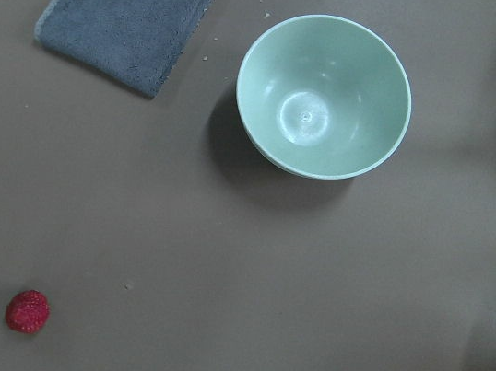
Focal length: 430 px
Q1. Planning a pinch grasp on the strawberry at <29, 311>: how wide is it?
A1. ~3.2 cm

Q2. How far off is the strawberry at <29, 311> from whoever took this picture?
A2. ~31.6 cm

